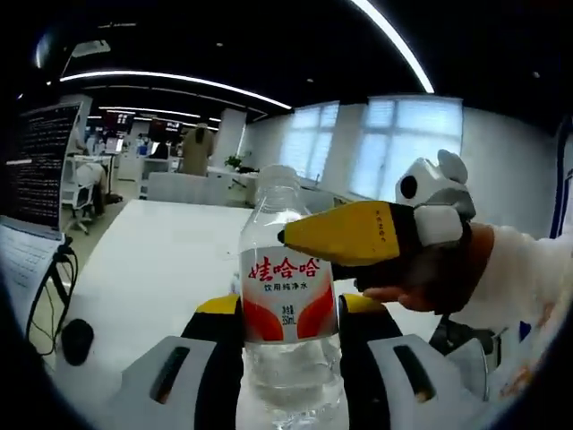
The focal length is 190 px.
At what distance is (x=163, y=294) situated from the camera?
328 millimetres

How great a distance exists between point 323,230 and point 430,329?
1.955 feet

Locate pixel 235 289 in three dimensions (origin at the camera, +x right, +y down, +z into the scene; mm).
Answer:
(-136, 187, 422)

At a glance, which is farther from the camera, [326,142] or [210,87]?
[210,87]

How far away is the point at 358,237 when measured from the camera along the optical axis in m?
0.068

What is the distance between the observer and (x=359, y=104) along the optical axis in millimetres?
2884

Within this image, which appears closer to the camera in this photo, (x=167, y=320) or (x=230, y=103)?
(x=167, y=320)

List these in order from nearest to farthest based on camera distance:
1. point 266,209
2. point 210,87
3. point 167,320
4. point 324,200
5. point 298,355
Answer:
point 298,355, point 266,209, point 167,320, point 324,200, point 210,87

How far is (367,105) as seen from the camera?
2.742 metres

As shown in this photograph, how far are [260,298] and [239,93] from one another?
18.357 ft

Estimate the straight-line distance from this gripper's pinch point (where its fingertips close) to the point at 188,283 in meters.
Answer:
0.396

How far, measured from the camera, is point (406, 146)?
7.304ft

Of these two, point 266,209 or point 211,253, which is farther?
point 211,253

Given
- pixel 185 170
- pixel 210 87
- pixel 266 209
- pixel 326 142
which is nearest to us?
pixel 266 209

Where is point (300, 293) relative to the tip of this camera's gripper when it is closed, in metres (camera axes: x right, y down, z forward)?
(0.007, -0.010, -0.035)

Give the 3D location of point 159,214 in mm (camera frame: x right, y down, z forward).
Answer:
(-619, 7, 733)

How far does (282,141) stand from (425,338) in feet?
16.492

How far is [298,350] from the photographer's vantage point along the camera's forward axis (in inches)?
3.06

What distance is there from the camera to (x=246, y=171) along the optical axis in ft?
12.070

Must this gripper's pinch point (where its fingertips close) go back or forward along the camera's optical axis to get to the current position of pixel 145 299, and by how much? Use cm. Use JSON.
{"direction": "forward", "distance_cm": 16.2}

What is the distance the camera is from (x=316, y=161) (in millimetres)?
3743

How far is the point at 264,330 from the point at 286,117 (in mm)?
5384

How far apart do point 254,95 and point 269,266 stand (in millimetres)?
4457

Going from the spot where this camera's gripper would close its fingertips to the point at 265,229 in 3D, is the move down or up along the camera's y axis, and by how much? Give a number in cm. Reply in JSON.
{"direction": "up", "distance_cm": 4.1}

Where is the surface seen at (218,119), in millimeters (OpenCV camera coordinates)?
(-2398, -3045, 5300)

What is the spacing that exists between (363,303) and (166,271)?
0.500m

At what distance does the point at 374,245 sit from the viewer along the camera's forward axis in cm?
6.7
